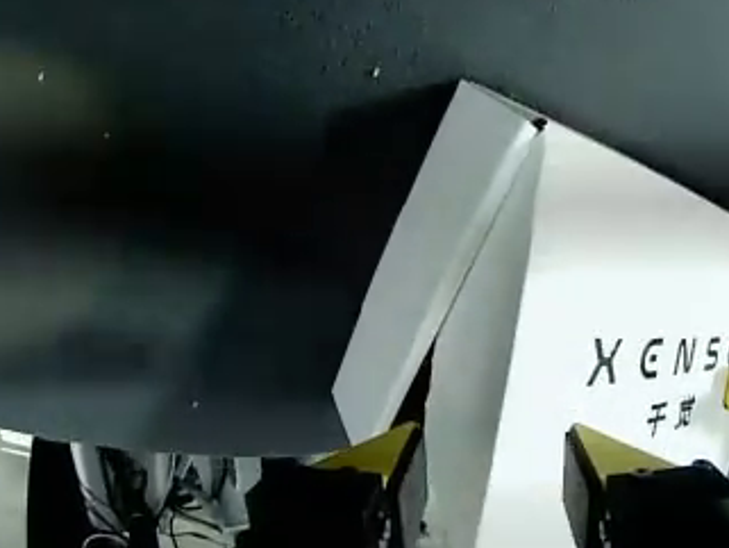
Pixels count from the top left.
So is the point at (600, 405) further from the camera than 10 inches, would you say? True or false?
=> False
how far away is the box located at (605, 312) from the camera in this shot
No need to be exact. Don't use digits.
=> Five inches
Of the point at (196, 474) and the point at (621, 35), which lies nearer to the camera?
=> The point at (621, 35)
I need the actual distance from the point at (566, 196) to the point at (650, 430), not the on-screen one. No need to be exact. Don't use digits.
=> Four inches
